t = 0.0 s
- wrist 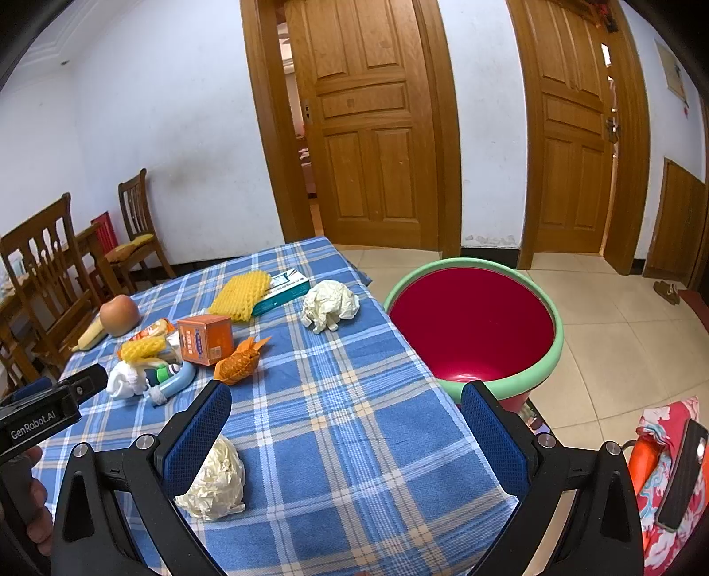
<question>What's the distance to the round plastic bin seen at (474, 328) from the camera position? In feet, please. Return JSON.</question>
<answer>{"answer_ft": 1.5}</answer>
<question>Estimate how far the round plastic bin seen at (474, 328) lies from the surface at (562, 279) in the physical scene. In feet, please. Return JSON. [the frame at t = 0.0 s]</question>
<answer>{"answer_ft": 4.1}</answer>
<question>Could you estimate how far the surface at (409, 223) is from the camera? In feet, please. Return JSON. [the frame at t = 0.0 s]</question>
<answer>{"answer_ft": 5.1}</answer>
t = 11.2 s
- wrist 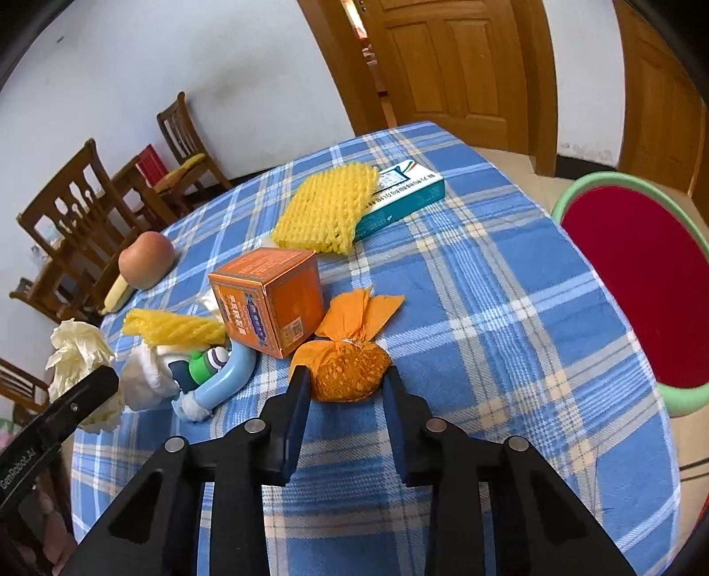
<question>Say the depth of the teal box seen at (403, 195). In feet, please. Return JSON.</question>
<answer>{"answer_ft": 0.6}</answer>
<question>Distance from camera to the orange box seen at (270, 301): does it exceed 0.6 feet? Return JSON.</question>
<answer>{"answer": false}</answer>
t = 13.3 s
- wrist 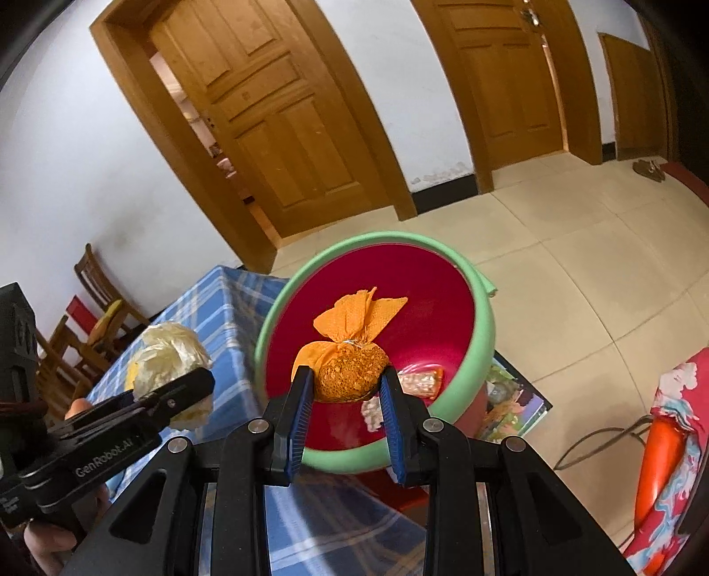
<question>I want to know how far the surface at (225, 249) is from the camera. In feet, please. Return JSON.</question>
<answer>{"answer_ft": 4.6}</answer>
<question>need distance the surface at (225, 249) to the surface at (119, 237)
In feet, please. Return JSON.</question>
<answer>{"answer_ft": 2.6}</answer>
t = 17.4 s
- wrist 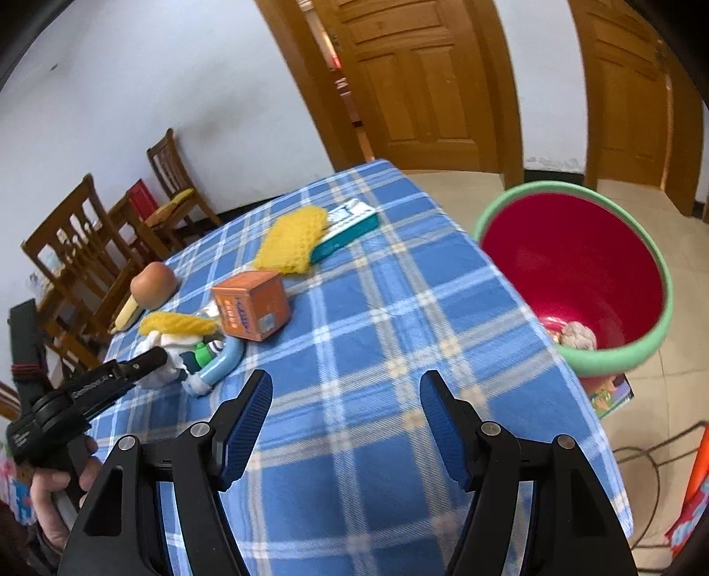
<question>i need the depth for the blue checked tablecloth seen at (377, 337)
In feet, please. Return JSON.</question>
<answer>{"answer_ft": 0.6}</answer>
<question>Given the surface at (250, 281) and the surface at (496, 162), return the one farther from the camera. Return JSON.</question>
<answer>{"answer": "surface at (496, 162)"}</answer>
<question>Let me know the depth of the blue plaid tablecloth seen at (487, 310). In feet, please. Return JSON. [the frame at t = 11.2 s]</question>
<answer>{"answer_ft": 0.4}</answer>
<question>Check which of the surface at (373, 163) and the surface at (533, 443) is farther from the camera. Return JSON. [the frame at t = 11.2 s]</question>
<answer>{"answer": "surface at (373, 163)"}</answer>
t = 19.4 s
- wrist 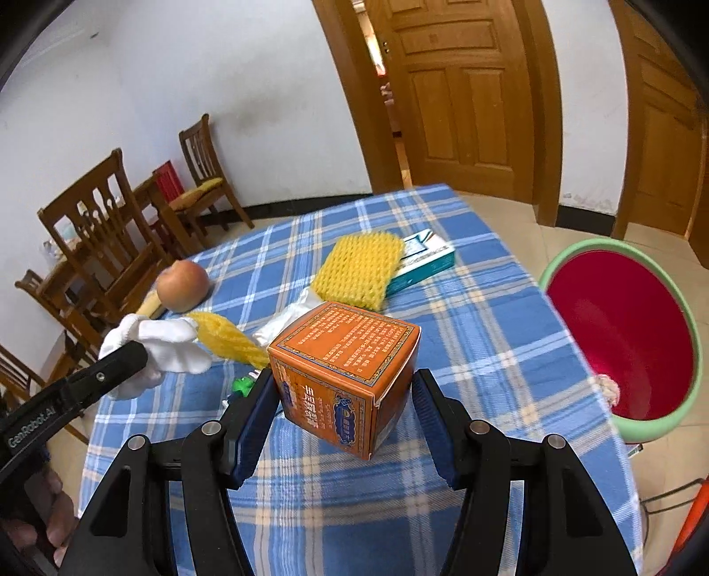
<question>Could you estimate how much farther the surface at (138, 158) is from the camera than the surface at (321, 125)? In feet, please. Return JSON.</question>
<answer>{"answer_ft": 2.0}</answer>
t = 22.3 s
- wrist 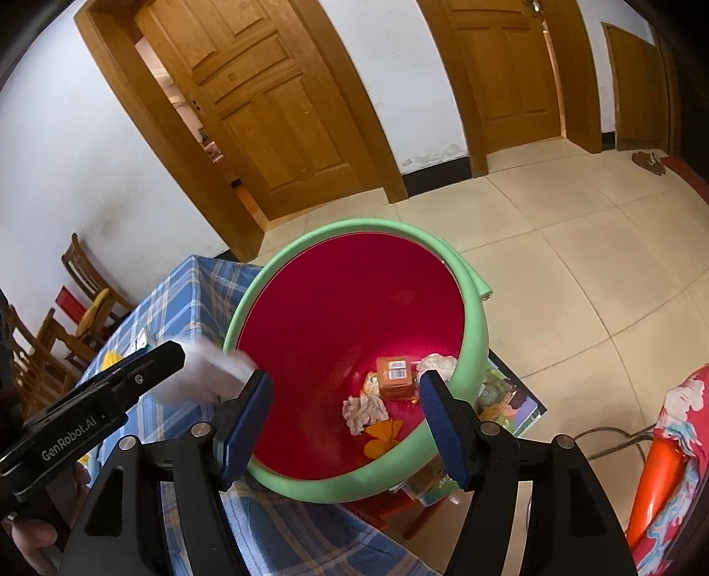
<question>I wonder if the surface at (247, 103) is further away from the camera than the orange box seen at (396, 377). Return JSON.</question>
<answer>{"answer": true}</answer>
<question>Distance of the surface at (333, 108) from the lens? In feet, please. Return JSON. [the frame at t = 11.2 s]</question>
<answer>{"answer_ft": 3.6}</answer>
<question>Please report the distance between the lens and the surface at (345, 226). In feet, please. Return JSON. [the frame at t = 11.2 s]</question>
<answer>{"answer_ft": 0.6}</answer>
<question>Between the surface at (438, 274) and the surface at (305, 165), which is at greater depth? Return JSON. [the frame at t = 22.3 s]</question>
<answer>{"answer": "surface at (305, 165)"}</answer>
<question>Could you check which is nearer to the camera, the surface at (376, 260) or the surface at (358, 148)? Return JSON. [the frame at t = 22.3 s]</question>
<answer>{"answer": "surface at (376, 260)"}</answer>
